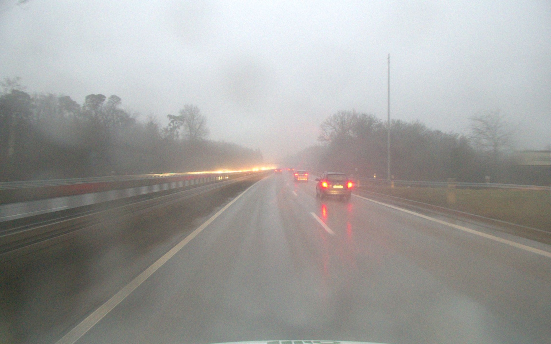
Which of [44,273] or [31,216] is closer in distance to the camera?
[44,273]

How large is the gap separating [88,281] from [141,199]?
20.7 feet

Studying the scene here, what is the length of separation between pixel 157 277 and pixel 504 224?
11.1m

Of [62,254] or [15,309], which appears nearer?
[15,309]

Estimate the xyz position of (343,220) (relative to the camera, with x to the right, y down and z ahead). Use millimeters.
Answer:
(3186, 2458, 23433)

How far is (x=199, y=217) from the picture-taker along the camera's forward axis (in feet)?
48.7

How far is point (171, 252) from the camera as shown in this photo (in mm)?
8424

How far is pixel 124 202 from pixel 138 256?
3.11m

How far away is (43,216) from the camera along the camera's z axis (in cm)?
704

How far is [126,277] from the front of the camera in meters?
6.68

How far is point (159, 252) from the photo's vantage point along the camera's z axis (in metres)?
8.68

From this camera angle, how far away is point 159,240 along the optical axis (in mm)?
9620

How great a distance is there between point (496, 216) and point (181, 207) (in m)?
11.0

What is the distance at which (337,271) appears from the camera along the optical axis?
7172 millimetres

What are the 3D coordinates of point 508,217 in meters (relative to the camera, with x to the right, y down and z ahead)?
(6.89, 1.38, 14.00)

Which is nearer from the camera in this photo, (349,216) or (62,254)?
(62,254)

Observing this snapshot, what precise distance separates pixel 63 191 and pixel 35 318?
302 cm

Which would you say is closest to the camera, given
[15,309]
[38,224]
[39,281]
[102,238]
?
[15,309]

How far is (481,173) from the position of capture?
46.9ft

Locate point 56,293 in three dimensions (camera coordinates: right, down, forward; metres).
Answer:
(-2.72, 1.45, 5.65)

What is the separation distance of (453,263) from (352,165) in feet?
51.5

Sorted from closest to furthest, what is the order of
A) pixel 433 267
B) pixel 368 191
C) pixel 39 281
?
pixel 39 281
pixel 433 267
pixel 368 191

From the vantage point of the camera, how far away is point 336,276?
6820mm
